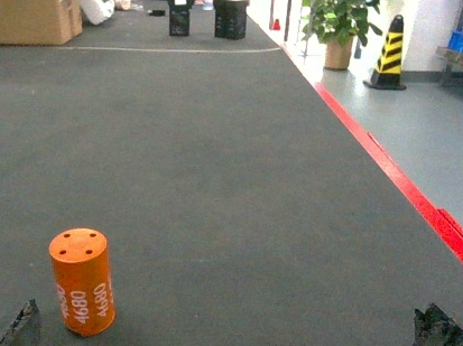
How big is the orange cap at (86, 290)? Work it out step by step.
Actual size ≈ 8.9 cm
Edges: (74, 229), (95, 334)
Size in pixels = sqrt((95 - 74)^2 + (334 - 229)^2) = 107 px
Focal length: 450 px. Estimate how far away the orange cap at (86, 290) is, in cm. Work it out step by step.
Depth = focal length * actual size / size in pixels = 450 * 8.9 / 107 = 37.4 cm
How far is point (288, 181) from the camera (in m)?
0.628
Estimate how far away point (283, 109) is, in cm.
92.1
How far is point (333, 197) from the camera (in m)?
0.586
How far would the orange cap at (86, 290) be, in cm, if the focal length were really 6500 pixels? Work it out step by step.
Depth = focal length * actual size / size in pixels = 6500 * 8.9 / 107 = 540.7 cm
